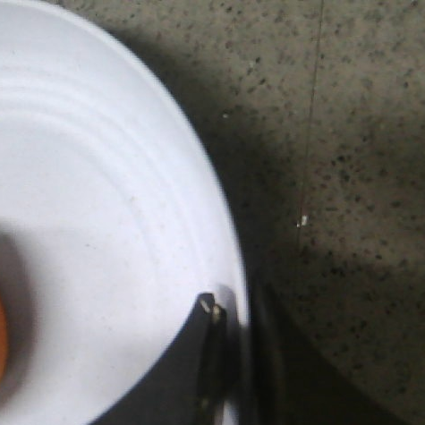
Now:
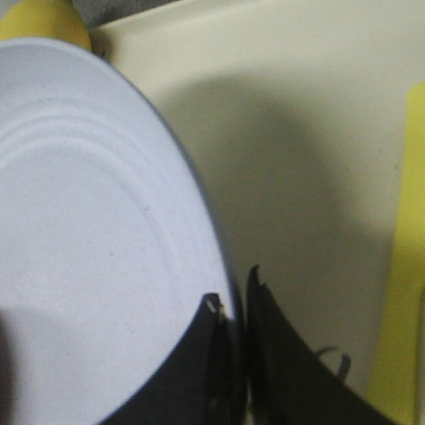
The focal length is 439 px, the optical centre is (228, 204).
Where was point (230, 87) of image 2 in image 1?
out of view
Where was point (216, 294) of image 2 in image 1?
on the gripper
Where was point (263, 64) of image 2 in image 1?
out of view
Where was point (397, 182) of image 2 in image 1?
out of view
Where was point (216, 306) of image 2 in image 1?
on the gripper
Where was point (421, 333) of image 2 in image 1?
out of view
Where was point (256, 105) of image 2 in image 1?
out of view
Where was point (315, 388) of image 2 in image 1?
on the gripper
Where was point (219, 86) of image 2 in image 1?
out of view
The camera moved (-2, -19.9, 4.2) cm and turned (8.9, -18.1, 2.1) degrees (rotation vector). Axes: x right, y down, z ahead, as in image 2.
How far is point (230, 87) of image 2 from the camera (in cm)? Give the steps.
Match in image 1: out of view, so can't triangulate
Estimated depth ≈ 24.1 cm
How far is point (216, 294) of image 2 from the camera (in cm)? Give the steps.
Match in image 1: it moves with the camera, so can't triangulate
Estimated depth ≈ 11.0 cm
